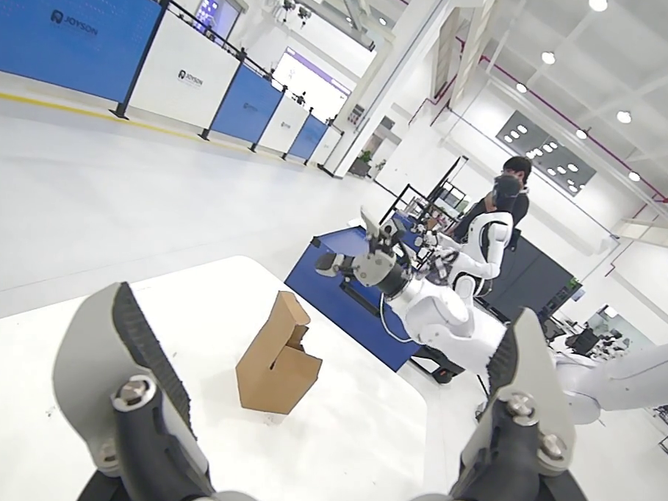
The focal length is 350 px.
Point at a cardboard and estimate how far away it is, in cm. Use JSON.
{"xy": [275, 372], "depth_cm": 48.3}
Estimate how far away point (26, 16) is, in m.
2.217
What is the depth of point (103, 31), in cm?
274.0
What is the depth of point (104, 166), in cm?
238.0
